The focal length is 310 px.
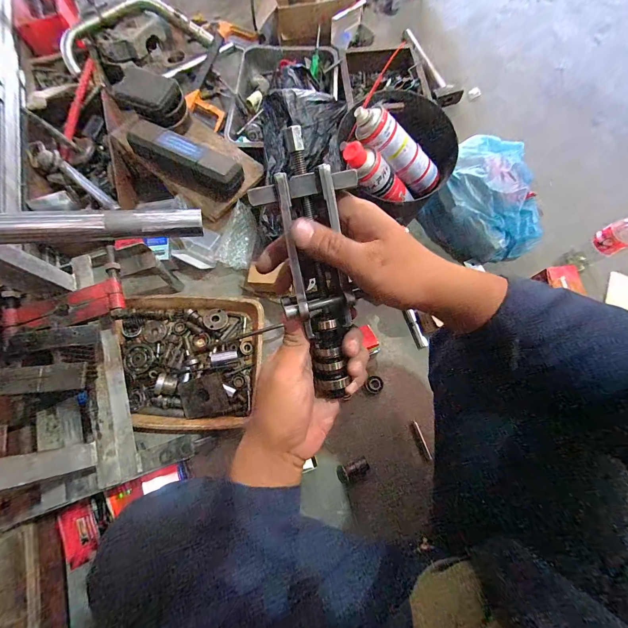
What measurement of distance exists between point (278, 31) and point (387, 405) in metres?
1.119

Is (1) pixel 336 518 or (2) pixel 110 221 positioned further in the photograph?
(1) pixel 336 518

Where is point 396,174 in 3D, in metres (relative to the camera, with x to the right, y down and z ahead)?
(0.162, -0.273, 0.605)

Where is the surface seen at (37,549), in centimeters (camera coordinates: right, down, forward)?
(-47.3, 40.3, 52.8)

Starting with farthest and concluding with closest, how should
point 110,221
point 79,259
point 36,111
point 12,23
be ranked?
point 12,23, point 36,111, point 79,259, point 110,221

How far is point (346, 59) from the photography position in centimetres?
89.6

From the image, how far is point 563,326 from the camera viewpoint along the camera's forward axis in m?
0.287

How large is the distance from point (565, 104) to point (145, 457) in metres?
1.519

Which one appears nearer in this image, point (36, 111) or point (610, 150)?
point (36, 111)

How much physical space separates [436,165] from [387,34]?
713mm

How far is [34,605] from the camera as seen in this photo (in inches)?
19.62

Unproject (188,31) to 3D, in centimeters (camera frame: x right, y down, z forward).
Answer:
(-37.8, -85.1, 93.0)

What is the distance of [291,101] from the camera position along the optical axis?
65.8 cm

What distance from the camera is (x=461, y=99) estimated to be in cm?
93.9

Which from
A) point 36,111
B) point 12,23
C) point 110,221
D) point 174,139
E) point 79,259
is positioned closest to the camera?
point 110,221

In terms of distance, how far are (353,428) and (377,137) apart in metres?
0.567

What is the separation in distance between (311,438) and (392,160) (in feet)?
1.744

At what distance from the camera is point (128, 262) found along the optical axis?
0.598 m

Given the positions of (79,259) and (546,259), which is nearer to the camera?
(79,259)

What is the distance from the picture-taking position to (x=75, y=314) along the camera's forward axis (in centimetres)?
53.2

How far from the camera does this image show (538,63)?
40.64 inches

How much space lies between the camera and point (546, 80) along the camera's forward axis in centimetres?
103.1

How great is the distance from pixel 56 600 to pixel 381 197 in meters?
0.931
